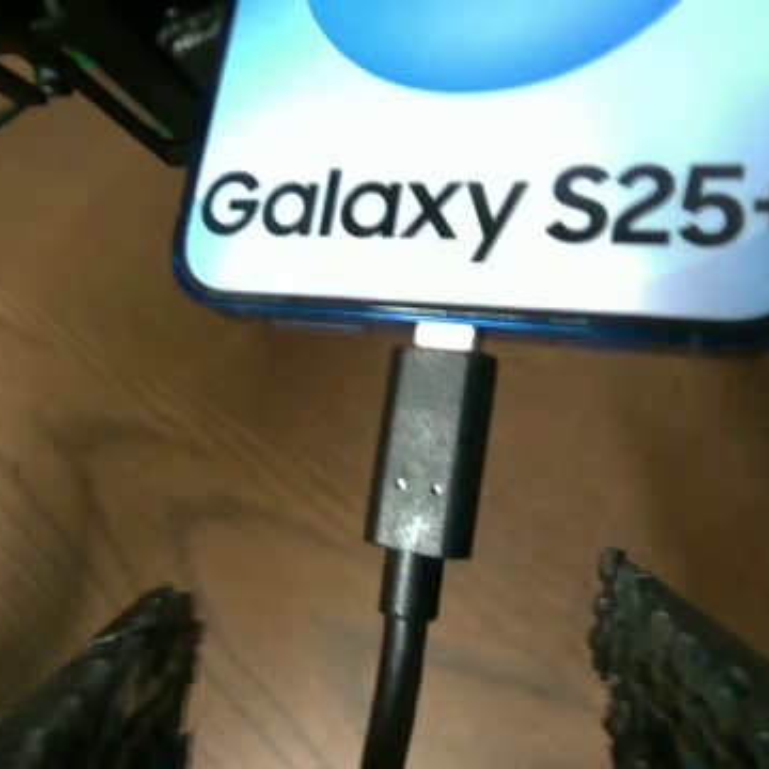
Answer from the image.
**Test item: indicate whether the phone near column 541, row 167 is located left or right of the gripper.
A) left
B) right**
B) right

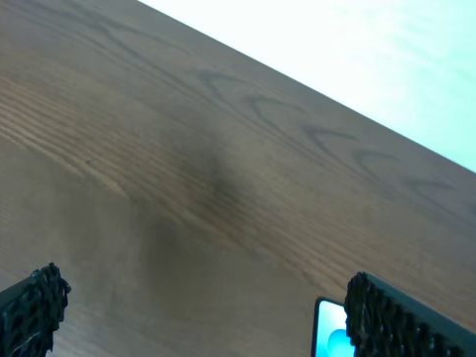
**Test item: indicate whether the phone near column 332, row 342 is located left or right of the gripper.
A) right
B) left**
A) right

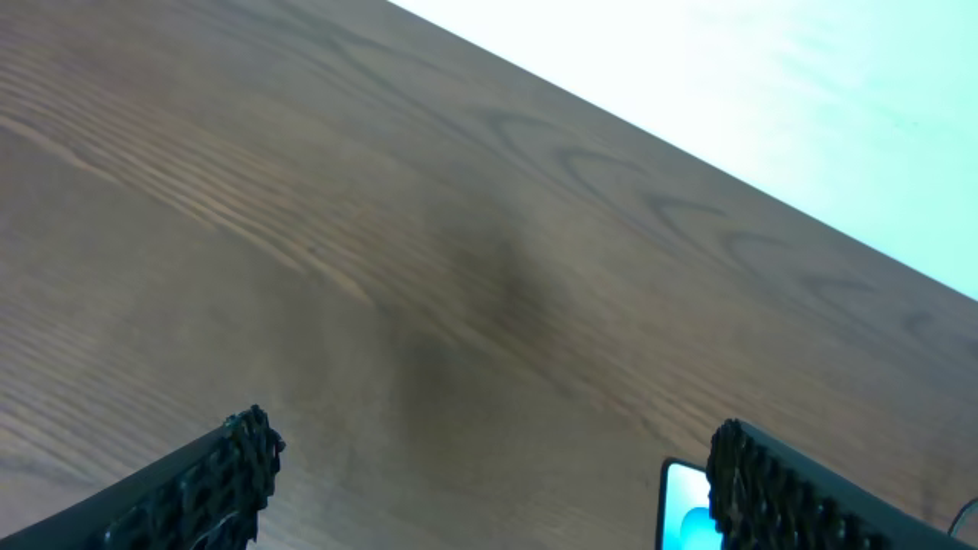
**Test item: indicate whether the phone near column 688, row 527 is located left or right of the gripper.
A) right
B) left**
A) right

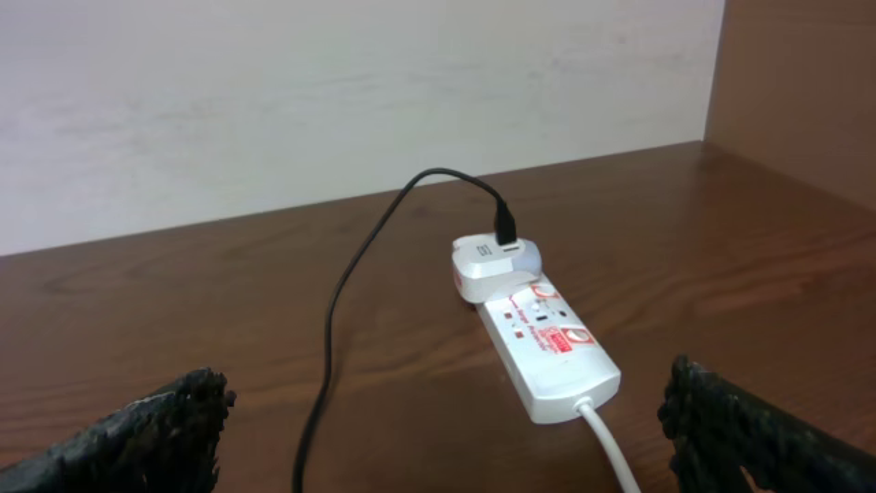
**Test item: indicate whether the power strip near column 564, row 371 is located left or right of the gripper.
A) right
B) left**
A) right

